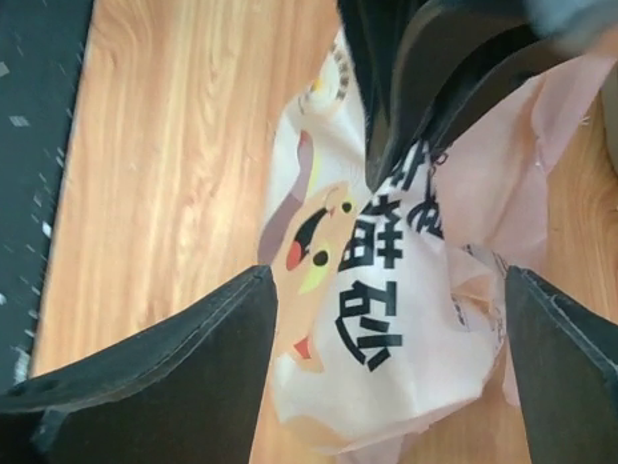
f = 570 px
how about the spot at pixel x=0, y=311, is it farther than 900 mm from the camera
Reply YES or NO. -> NO
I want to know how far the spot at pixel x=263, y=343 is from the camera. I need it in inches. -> Approximately 5.6 in.
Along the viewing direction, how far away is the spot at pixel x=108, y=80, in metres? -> Depth: 0.380 m.
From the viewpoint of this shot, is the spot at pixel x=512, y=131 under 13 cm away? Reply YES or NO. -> NO
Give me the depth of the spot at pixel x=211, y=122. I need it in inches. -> The depth is 14.8 in.
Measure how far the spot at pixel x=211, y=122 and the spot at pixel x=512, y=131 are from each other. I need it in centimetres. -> About 20.7 cm, straight-line.
